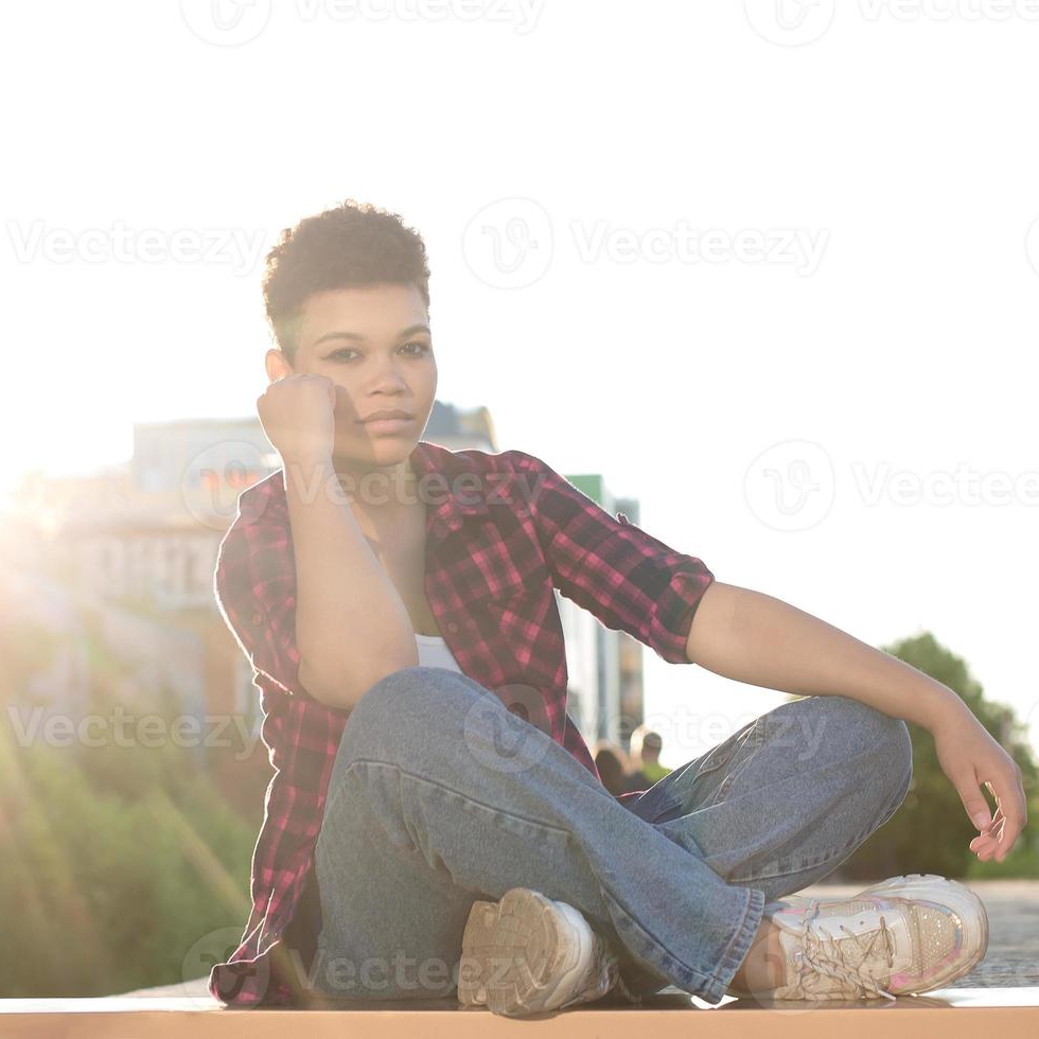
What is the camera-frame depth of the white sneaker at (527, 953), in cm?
199.8
